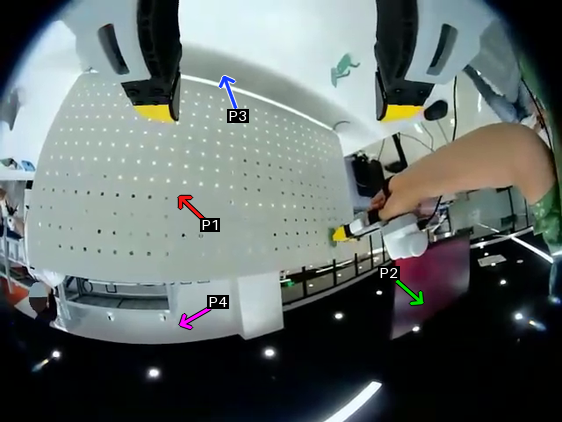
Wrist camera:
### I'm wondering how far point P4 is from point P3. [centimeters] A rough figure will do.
290 centimeters.

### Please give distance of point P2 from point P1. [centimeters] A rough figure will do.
86 centimeters.

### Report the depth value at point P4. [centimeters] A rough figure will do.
199 centimeters.

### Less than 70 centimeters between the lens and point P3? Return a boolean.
True

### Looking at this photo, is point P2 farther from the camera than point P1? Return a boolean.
True

